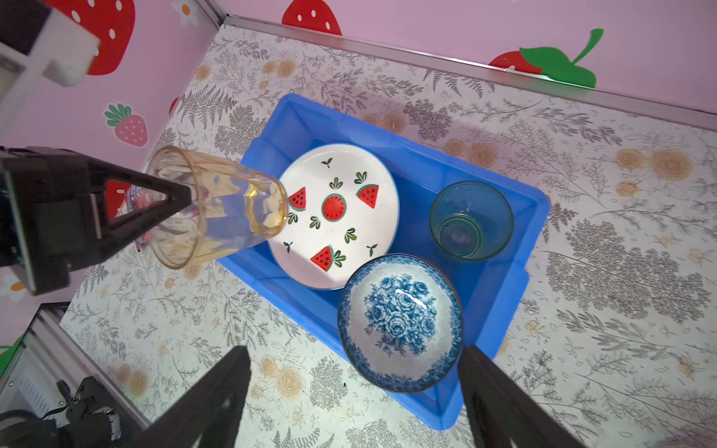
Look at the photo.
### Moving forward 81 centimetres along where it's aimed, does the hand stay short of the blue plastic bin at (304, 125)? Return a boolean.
False

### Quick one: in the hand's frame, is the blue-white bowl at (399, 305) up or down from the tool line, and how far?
12.1 centimetres down.

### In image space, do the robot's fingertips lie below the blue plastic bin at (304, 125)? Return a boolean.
True.

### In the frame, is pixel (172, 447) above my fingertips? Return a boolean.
False.

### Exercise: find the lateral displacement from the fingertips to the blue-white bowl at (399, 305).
5.3 centimetres to the right.

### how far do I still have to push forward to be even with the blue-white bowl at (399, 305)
Approximately 14.9 centimetres.

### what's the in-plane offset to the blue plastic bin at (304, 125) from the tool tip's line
7.7 centimetres to the left; 2.9 centimetres up.

